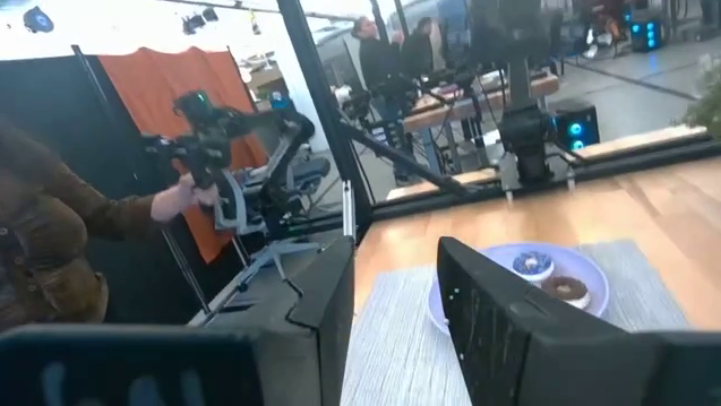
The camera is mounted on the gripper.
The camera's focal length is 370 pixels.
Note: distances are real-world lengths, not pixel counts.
d(the spot at (564, 199), the spot at (645, 104)): 3.17 meters
the spot at (345, 129) ↔ the spot at (168, 74) distance: 2.12 meters
the spot at (645, 104) observed depth: 2.99 meters
closer to camera (the spot at (237, 88) vs the spot at (86, 119)): The spot at (86, 119)
the spot at (560, 129) observed depth: 2.22 meters
greater camera distance (the spot at (345, 129), the spot at (564, 199)): The spot at (345, 129)
